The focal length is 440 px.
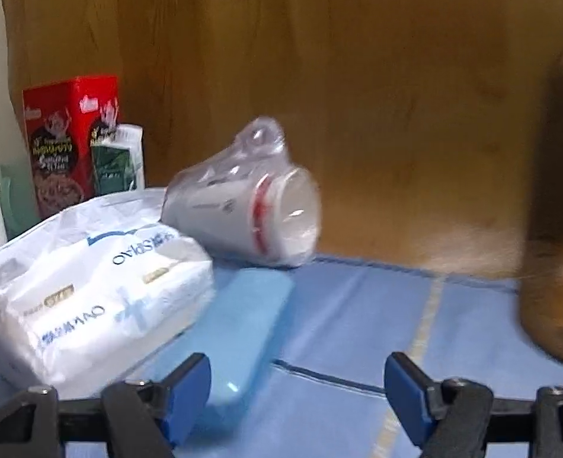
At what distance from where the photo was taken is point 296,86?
451 mm

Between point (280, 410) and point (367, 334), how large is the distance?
96mm

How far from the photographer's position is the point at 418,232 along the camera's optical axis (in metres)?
0.441

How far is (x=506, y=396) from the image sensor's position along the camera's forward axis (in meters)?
0.226

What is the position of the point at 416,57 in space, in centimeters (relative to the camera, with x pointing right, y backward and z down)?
(13.0, -39.5, -16.9)

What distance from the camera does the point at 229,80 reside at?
47.6 cm

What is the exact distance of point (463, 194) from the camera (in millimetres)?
422

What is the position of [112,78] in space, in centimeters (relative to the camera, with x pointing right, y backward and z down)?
(-19.5, -46.4, -17.5)

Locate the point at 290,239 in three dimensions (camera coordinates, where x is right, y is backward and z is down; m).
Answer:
(0.008, -0.399, 0.010)

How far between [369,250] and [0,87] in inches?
25.36

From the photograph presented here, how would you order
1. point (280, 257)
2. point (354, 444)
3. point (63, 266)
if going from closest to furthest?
point (354, 444)
point (63, 266)
point (280, 257)

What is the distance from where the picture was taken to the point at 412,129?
16.65 inches

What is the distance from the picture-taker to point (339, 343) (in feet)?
0.954

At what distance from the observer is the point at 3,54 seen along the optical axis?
58.6 centimetres

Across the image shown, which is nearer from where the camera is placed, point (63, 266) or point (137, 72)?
point (63, 266)

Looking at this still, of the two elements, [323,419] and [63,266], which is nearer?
[323,419]

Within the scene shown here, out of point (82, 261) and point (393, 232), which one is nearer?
point (82, 261)

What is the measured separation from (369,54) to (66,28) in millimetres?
407

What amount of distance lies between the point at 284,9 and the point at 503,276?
13.64 inches

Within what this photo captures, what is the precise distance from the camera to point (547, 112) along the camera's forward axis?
0.359 m

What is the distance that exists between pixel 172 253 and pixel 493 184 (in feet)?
1.027

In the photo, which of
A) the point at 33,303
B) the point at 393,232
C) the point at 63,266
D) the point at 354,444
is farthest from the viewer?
the point at 393,232

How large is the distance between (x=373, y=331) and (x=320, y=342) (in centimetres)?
3.9
